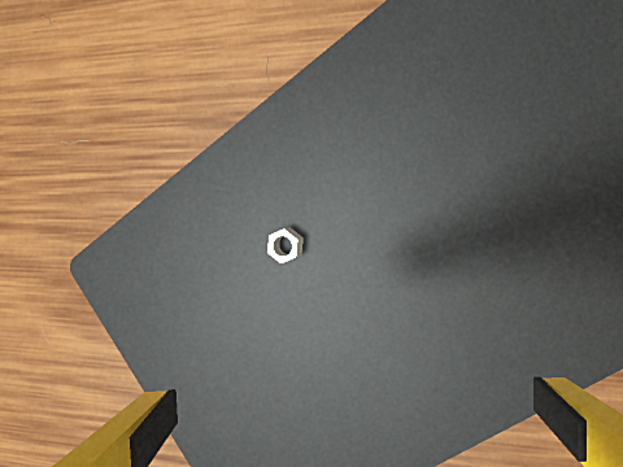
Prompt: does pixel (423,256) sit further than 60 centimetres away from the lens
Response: No

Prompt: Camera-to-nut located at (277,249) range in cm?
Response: 29.3 centimetres

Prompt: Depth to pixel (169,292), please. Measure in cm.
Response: 32.3 centimetres

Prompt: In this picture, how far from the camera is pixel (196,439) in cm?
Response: 32.6 centimetres

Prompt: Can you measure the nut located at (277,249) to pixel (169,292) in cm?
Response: 7.4 centimetres

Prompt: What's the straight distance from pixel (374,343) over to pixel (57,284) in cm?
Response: 20.1 centimetres

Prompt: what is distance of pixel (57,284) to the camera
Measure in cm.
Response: 35.1 centimetres

